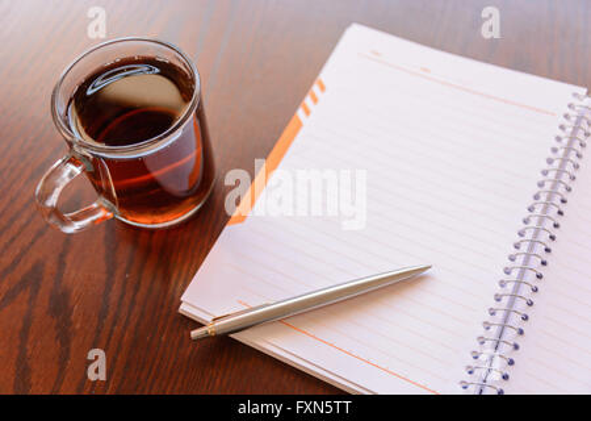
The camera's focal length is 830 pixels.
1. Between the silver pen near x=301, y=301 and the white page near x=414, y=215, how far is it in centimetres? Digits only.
9.0
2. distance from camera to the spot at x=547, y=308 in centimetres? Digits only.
46.8
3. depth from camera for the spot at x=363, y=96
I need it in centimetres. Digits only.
54.0
